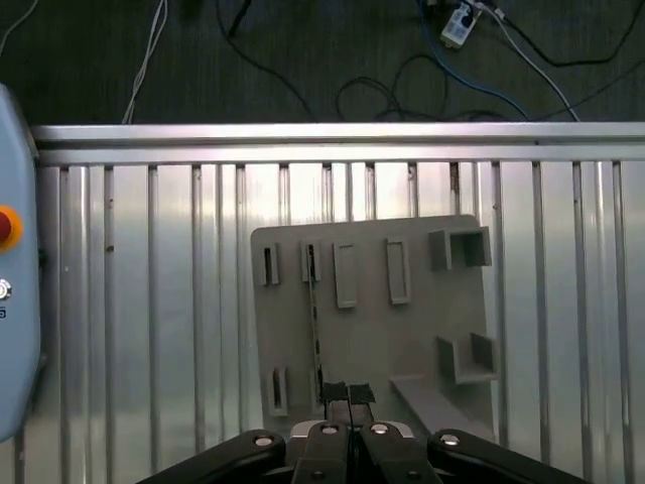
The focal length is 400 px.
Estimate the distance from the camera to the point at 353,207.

368 mm

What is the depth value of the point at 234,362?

359 mm

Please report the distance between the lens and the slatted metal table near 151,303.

358 mm

